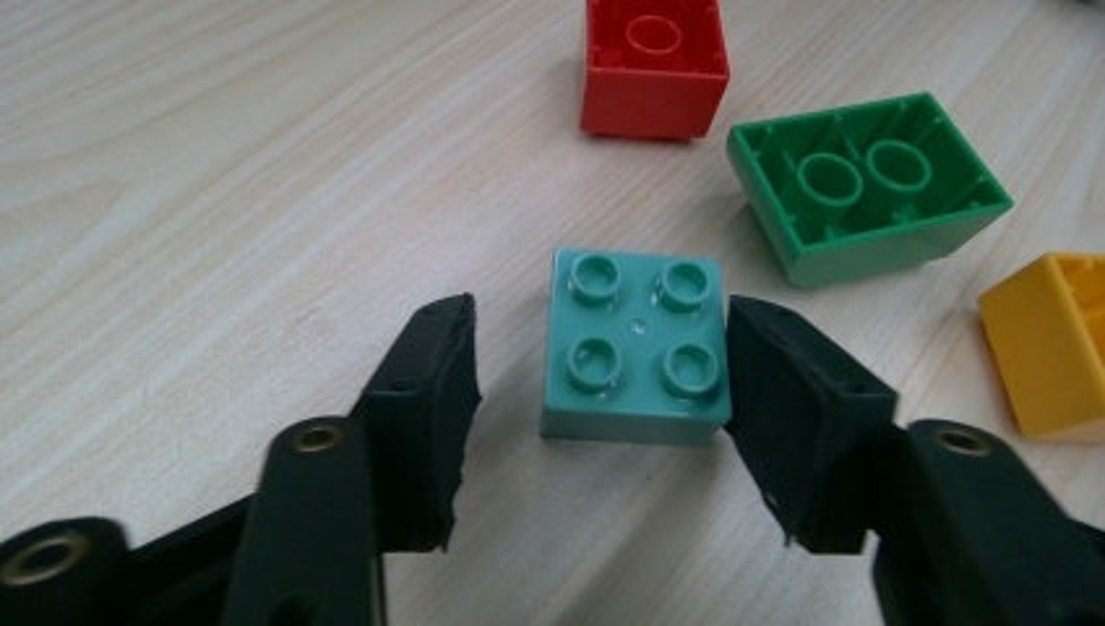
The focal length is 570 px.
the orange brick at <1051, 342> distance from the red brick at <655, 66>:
98 mm
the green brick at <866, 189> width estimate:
48 mm
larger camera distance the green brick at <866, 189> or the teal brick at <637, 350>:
The green brick
